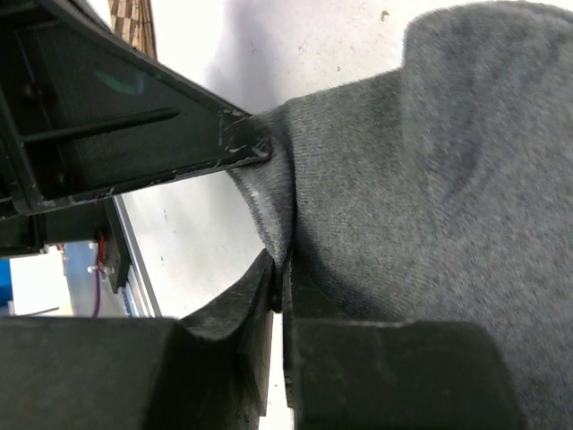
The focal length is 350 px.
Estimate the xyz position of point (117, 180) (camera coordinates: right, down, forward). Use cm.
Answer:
(-6.3, -1.2, 12.6)

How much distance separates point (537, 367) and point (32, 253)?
44.4cm

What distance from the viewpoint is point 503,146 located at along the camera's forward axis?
0.254 feet

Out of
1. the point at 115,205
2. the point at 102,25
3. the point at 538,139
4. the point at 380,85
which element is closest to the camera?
the point at 538,139

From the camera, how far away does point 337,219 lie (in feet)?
0.39

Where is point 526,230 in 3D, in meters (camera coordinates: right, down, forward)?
(0.050, 0.004, 0.075)

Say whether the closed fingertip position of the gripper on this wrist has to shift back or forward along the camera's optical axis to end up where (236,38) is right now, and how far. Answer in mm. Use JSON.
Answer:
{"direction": "forward", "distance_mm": 27}

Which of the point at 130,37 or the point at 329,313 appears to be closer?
the point at 329,313

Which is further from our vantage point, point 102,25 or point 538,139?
point 102,25

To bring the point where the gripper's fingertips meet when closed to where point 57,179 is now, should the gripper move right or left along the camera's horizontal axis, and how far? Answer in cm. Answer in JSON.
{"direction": "left", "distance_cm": 7.6}

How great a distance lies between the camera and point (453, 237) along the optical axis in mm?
88

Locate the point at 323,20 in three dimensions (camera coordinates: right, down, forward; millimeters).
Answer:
(11, -71, 129)

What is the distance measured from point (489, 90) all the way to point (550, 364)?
0.06 metres

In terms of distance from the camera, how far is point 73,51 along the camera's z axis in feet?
0.38

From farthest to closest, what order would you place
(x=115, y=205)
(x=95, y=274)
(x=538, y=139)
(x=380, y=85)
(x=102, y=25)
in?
1. (x=95, y=274)
2. (x=115, y=205)
3. (x=102, y=25)
4. (x=380, y=85)
5. (x=538, y=139)

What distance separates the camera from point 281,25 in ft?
0.48

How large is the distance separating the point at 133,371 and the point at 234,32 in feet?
0.59

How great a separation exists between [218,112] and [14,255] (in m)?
0.35

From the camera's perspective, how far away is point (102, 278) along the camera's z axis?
491 millimetres

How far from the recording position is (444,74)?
83 mm

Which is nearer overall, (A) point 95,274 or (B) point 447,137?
(B) point 447,137

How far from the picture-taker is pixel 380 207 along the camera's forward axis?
0.345ft

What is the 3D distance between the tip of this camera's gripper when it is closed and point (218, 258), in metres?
0.07

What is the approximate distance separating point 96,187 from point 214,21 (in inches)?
4.82

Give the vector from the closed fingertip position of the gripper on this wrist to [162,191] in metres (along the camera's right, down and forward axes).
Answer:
(-0.099, -0.036, 0.130)

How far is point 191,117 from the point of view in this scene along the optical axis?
0.409 feet

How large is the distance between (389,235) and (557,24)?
6.1cm
